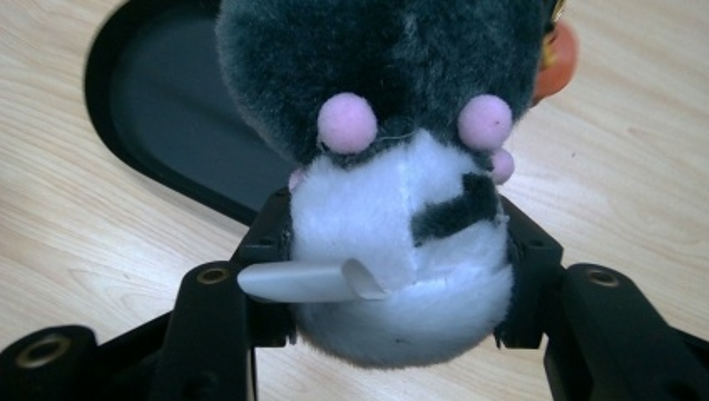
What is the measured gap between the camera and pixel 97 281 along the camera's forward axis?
27.5cm

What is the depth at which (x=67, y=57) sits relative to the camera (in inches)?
11.49

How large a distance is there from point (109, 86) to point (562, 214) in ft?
1.22

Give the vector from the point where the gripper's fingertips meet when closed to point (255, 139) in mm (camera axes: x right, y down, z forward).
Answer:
(-87, -54, 174)

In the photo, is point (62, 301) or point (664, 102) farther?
point (664, 102)

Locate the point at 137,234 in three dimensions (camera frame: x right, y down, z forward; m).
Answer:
(-0.167, 0.027, 0.279)

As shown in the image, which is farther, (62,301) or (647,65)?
(647,65)

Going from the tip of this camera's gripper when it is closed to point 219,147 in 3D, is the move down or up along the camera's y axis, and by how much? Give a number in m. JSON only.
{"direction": "up", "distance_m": 0.048}

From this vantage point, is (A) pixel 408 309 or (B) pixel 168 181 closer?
(A) pixel 408 309

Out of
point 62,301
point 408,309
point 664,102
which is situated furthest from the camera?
point 664,102

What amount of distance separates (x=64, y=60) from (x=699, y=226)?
1.724 ft

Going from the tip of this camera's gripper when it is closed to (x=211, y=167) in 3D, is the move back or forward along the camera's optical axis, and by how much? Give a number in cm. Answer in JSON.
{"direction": "forward", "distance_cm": 17.2}

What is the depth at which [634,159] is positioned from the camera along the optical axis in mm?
292

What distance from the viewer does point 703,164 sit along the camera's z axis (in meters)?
0.29

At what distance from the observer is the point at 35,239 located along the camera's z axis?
27.8 centimetres

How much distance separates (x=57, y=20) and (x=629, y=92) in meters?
0.47

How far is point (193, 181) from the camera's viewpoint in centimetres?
28.3

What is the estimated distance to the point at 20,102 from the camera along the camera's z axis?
28.8cm

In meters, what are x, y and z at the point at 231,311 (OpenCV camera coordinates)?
(-0.021, 0.019, 0.062)

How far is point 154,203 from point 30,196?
0.10m

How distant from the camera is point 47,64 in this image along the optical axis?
29.1 cm

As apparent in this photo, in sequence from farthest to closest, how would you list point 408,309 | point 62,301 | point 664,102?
point 664,102 → point 62,301 → point 408,309

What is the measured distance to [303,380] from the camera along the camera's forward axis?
0.886 feet

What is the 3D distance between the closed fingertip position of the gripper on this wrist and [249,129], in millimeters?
207

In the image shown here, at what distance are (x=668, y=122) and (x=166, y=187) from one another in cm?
40.8

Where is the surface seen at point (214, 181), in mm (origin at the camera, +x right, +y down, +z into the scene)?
(-108, -15, 283)

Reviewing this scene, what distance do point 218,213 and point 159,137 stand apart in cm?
7.6
